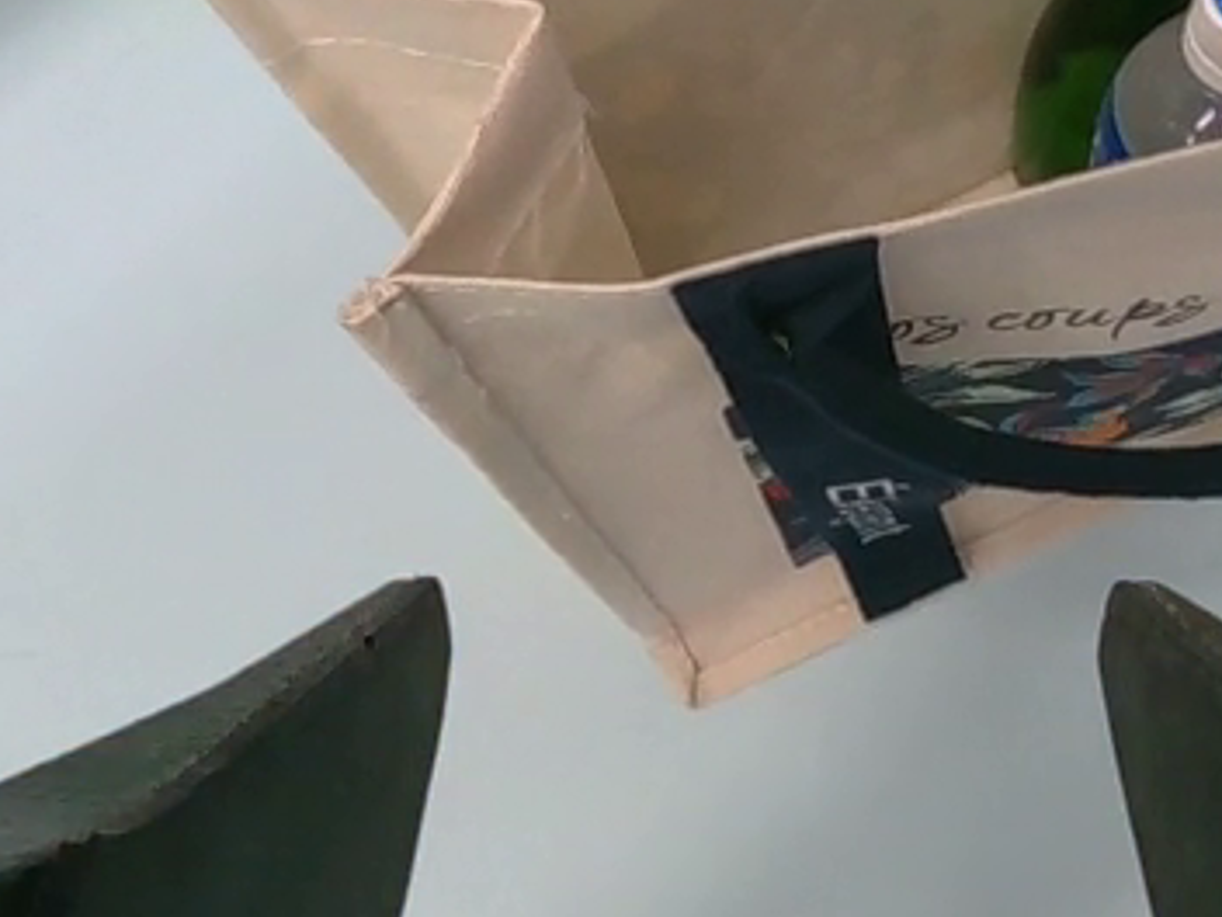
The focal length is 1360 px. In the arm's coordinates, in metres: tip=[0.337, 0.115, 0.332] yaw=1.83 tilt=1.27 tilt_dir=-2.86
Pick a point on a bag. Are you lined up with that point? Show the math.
Bag: at (664, 12)
Spot straight below the gripper: (868, 864)
Offset right in the image ≈ -0.045 m
Offset up in the image ≈ 0.213 m
Image right, in the arm's axes = (cos(yaw), sin(yaw)) = (cos(1.83), sin(1.83)) = (-0.256, 0.967)
Image up, in the arm's axes = (-sin(yaw), cos(yaw)) = (-0.967, -0.256)
Move = offset right · image right + offset up · image up = -0.045 · (-0.256, 0.967) + 0.213 · (-0.967, -0.256) = (-0.194, -0.098) m
Goal = tip + move = (0.337, 0.115) + (-0.194, -0.098) = (0.143, 0.017) m
Distance to move = √((-0.194)² + (-0.098)²) = 0.217 m
Lined up (within 0.02 m)? 0.217 ≥ 0.02, so no
